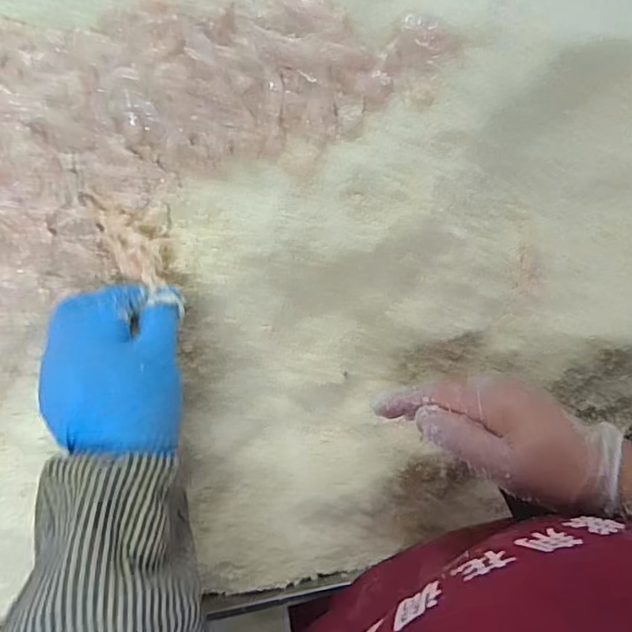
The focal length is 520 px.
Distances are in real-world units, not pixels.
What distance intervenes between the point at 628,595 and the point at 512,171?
35.0 cm

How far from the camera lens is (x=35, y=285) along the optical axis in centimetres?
43.0

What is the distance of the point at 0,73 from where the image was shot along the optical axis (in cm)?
41.5

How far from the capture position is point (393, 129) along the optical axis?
435 millimetres

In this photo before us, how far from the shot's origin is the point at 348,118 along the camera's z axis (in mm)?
438

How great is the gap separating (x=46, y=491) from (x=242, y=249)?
0.711 feet

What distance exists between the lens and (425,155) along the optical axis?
43.1 centimetres

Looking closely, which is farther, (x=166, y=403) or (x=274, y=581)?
(x=274, y=581)

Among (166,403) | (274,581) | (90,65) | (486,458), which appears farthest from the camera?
(274,581)

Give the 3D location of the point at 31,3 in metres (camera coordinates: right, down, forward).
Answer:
(-0.219, -0.246, 0.422)

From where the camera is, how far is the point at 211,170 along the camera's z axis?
1.468 ft

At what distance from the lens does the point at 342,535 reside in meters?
0.471

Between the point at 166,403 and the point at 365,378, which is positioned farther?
the point at 365,378

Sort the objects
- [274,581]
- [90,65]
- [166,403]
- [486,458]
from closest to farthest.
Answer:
[486,458] < [166,403] < [90,65] < [274,581]

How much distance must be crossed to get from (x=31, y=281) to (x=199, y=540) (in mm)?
259

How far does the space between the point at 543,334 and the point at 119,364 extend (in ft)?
1.133

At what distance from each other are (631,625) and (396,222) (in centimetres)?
31.3

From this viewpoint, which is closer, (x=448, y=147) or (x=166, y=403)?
(x=166, y=403)

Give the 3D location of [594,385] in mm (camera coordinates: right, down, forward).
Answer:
(256, 63, 449)

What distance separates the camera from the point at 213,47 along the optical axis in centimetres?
41.9

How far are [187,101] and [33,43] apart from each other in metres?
0.118

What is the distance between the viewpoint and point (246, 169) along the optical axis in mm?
449

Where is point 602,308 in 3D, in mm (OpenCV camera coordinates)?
(260, -7, 440)
